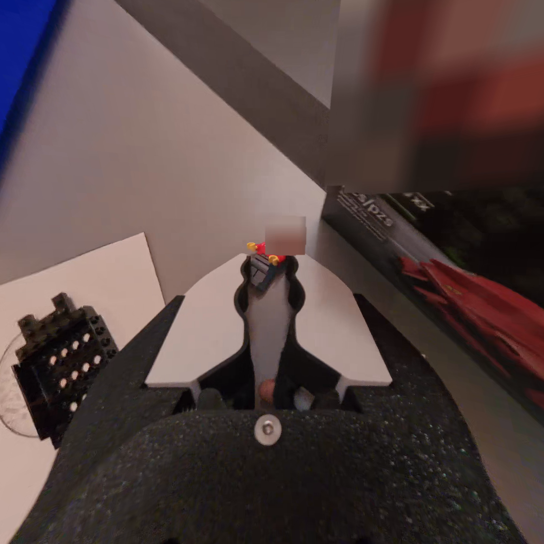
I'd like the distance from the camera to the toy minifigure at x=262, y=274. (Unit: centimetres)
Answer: 14.1 centimetres
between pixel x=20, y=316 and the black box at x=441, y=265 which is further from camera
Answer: Pixel x=20, y=316
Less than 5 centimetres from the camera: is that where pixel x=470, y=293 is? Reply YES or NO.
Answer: NO
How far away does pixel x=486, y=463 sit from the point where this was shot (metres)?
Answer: 0.123 metres
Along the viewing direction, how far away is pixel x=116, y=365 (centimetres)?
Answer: 6.7 centimetres
